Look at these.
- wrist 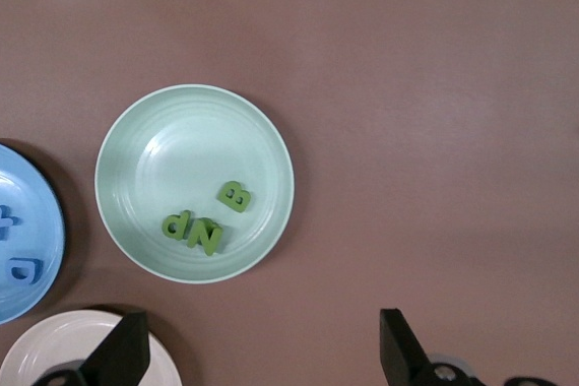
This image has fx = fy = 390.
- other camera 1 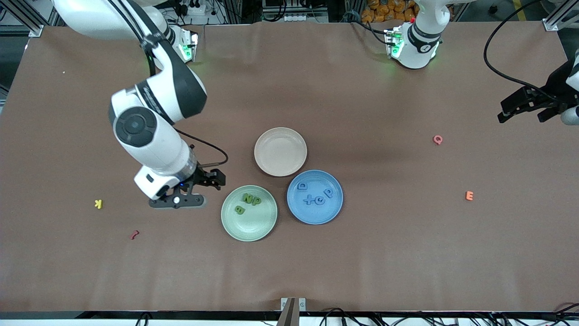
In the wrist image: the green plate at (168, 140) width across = 19.7 centimeters
